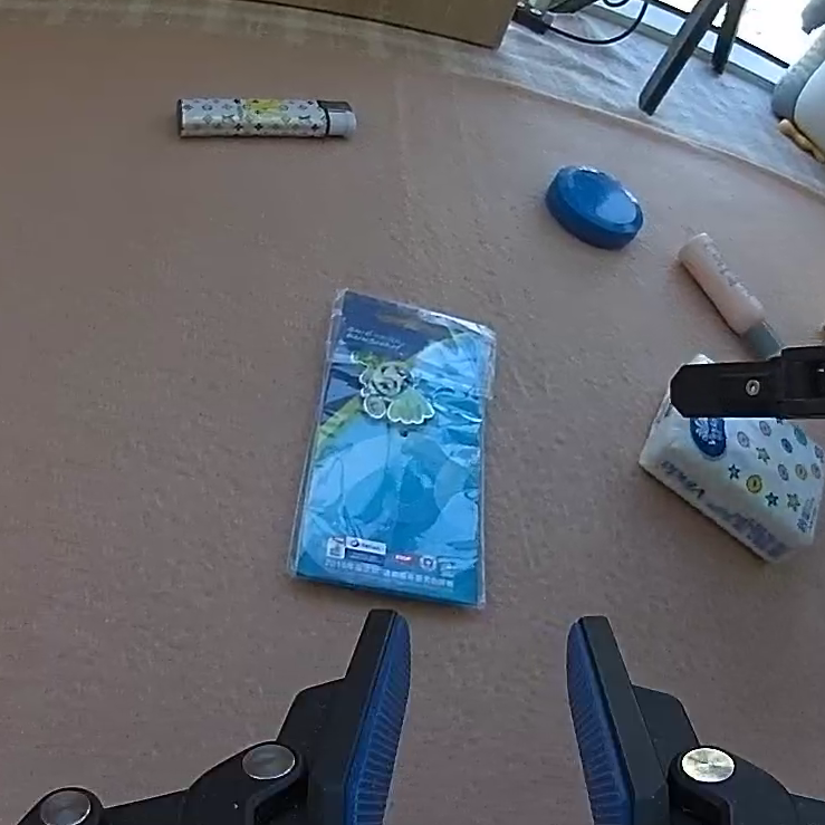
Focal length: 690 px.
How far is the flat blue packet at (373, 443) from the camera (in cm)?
22.6
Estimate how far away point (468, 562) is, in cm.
21.0
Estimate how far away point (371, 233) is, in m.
0.27
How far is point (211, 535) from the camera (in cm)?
18.7
